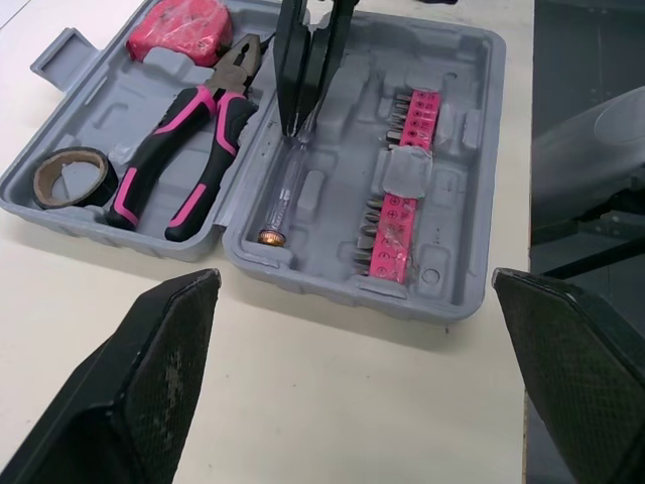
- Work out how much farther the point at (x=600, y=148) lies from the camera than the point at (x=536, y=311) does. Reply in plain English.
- From the viewpoint, the point at (x=600, y=148) is farther than the point at (x=536, y=311) by approximately 0.249 meters.
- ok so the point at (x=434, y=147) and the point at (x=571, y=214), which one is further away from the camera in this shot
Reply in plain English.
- Between the point at (x=434, y=147) and the point at (x=571, y=214), the object deeper in the scene is the point at (x=571, y=214).
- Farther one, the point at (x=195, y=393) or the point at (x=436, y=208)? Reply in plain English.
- Of the point at (x=195, y=393) and the point at (x=436, y=208), the one with the larger depth is the point at (x=436, y=208).
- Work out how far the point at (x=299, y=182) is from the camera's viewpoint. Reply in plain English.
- The scene depth at the point at (x=299, y=182) is 0.211 meters.
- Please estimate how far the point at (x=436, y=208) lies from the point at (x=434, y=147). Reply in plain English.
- In the real scene, the point at (x=436, y=208) and the point at (x=434, y=147) are separated by 0.036 meters, point to point.
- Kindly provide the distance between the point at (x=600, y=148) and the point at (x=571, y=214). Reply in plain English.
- The Euclidean distance from the point at (x=600, y=148) to the point at (x=571, y=214) measures 0.070 meters.
